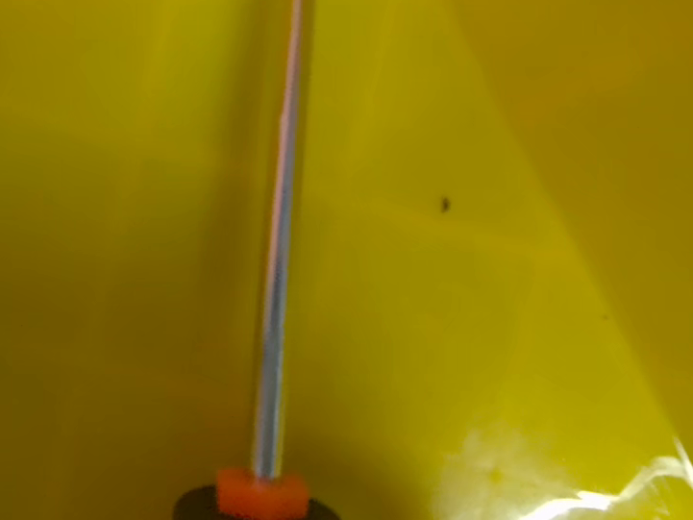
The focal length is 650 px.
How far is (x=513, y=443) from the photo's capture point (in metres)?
0.107

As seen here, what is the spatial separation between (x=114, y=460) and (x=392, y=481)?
45mm

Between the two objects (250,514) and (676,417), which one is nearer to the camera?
(250,514)

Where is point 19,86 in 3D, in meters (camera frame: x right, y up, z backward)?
(-0.050, 0.025, -0.095)

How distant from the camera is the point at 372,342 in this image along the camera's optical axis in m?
0.104

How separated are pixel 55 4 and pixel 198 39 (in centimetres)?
2.2

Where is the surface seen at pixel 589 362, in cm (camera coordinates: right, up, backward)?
(3.8, -1.6, -10.9)

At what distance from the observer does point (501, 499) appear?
108mm

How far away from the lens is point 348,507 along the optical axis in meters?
0.104

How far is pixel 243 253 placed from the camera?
0.101 metres

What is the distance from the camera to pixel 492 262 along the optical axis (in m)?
0.105

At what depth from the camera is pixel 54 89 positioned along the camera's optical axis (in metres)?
0.096

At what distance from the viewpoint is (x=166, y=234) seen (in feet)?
0.326

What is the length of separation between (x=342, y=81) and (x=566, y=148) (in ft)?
0.115

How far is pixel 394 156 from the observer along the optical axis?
0.337 feet

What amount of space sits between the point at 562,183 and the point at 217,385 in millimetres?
61

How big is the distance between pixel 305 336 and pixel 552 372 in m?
0.040

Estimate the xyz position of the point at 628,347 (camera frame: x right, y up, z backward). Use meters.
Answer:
(0.045, -0.013, -0.109)
